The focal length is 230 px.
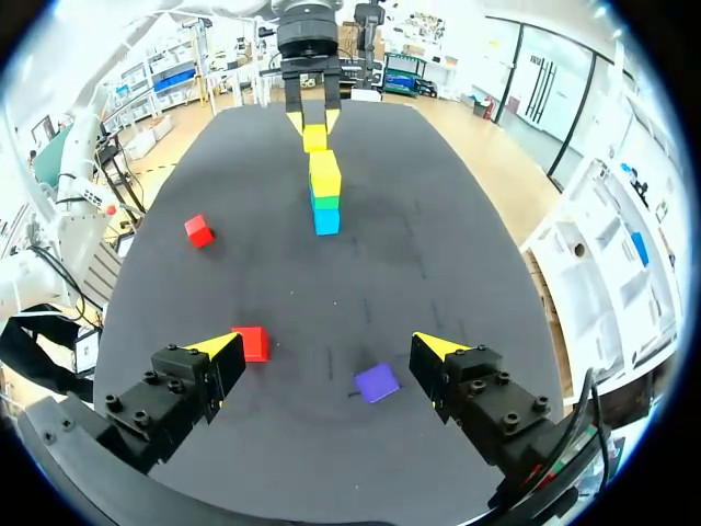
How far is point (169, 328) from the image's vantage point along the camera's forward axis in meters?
0.222

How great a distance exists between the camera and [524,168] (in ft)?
7.005

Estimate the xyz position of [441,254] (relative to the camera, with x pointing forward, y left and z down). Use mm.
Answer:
(303, -148, -1)

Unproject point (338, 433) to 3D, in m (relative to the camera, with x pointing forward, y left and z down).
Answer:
(0.175, -0.003, 0.171)

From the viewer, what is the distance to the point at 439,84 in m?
3.273

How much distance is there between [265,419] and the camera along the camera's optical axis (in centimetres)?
17.9

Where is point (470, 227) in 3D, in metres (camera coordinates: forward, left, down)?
(0.337, -0.222, -0.047)

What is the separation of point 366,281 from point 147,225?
39.0 cm

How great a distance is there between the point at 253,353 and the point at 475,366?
0.613 ft

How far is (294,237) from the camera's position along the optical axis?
30.9 centimetres

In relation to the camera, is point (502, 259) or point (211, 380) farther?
point (502, 259)

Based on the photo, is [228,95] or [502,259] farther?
[228,95]

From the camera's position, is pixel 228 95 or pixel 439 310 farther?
pixel 228 95

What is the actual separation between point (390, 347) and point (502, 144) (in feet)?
12.185

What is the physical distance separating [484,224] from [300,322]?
34.2cm

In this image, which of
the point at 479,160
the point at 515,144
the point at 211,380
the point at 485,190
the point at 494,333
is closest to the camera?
the point at 211,380

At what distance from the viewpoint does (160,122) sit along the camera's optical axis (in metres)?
2.079

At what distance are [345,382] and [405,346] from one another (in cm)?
7.5

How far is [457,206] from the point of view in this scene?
1.198 ft

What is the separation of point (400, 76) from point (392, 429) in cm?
441.7

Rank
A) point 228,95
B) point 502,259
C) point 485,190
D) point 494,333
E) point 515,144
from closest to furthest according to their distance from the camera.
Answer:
point 494,333, point 502,259, point 485,190, point 515,144, point 228,95

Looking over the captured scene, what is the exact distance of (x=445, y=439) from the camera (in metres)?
0.165

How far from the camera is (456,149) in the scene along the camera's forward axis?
209.3cm
